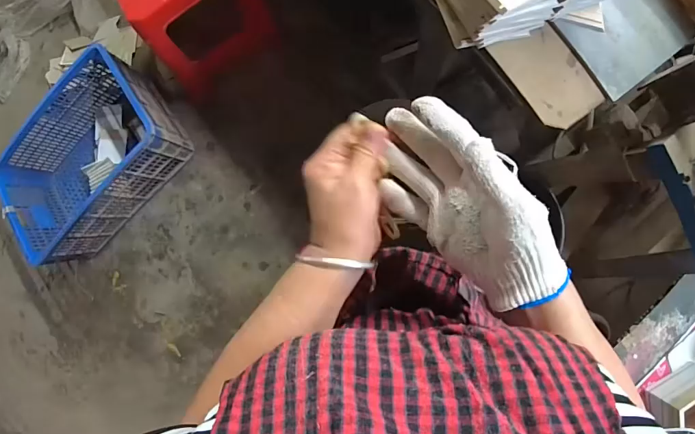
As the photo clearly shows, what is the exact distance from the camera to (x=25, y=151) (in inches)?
44.91

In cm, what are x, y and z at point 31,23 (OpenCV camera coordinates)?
(-148.1, -94.7, 140.8)

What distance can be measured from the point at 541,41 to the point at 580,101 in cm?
10.3

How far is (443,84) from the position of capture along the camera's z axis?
1.26 m

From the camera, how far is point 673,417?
0.48m

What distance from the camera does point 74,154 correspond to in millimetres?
1339

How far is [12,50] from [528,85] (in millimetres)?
2135

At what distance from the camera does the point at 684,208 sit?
0.49 m

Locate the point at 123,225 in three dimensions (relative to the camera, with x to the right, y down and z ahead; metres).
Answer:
(-0.793, 0.016, 1.340)

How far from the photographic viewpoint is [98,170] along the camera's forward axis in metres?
1.25

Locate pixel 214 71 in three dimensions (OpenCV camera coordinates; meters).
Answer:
(-0.415, -0.461, 1.221)

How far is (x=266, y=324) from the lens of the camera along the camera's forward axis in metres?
0.32

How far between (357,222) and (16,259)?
1.76 meters

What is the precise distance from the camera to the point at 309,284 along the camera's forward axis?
32.6 cm

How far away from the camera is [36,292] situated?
1.35 metres
